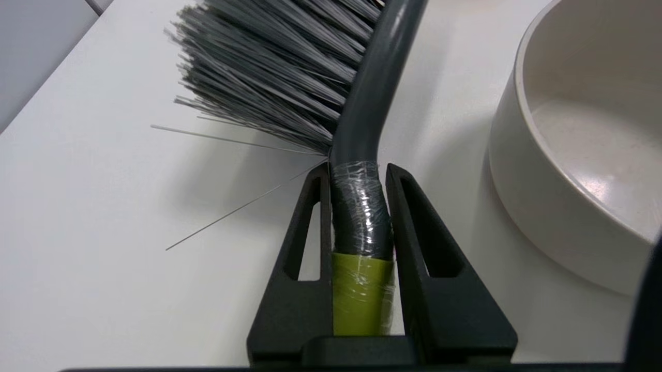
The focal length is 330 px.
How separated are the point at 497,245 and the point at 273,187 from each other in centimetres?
10.8

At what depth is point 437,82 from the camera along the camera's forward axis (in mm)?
182

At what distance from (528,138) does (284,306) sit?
0.084m

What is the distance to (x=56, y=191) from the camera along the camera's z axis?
0.191 m

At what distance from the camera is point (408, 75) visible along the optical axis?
0.613 feet

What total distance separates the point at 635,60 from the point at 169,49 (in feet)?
0.862

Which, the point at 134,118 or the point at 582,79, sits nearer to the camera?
the point at 582,79

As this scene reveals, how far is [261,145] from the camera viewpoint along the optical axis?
0.183 meters

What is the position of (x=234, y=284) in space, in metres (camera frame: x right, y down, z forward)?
(-0.047, 0.043, 0.153)

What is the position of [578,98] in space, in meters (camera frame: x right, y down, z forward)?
(0.114, -0.043, 0.155)

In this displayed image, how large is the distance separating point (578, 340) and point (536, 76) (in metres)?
0.109

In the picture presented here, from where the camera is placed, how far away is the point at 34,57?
224 mm

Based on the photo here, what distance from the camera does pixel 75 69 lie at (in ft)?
0.770

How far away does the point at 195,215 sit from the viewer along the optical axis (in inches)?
6.73

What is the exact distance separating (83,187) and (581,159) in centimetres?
25.8

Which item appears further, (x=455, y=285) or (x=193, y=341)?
(x=193, y=341)

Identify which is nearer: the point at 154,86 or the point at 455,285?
the point at 455,285

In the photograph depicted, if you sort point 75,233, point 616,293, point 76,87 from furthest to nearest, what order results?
point 76,87 → point 75,233 → point 616,293

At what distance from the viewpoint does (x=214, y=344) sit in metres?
0.143

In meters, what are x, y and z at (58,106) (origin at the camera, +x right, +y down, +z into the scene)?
(-0.186, -0.057, 0.221)

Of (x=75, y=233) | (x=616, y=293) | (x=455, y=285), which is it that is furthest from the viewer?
(x=75, y=233)

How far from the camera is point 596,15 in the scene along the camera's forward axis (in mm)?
131
